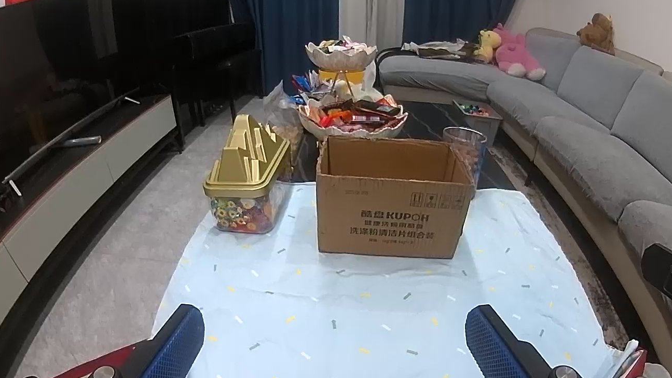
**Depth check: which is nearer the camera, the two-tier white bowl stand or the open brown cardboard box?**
open brown cardboard box

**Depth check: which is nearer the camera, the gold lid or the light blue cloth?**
light blue cloth

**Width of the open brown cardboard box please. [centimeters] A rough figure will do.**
23

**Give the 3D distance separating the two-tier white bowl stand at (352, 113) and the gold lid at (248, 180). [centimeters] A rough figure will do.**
35

